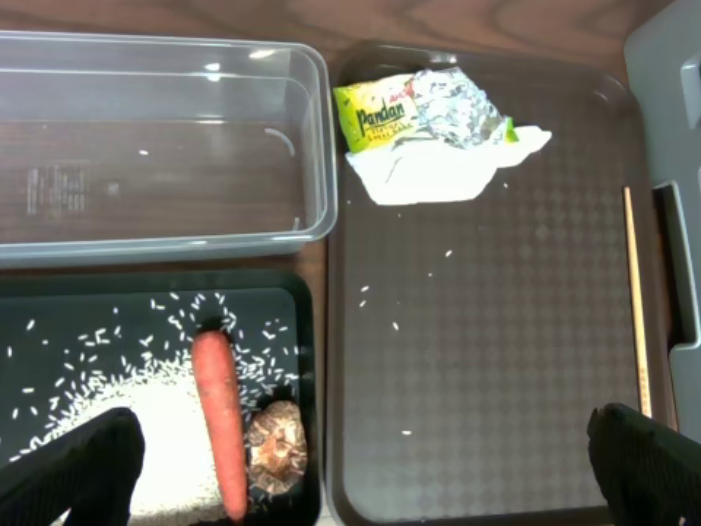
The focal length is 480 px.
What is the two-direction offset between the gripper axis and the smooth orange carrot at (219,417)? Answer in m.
0.102 m to the left, 0.168 m down
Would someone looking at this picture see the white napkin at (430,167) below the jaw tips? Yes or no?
No
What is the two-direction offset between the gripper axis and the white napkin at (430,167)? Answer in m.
0.052 m to the right, 0.030 m down
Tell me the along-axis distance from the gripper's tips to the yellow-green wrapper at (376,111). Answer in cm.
34.6 cm
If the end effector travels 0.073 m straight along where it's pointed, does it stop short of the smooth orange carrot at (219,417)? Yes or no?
Yes
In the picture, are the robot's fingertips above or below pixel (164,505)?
Above
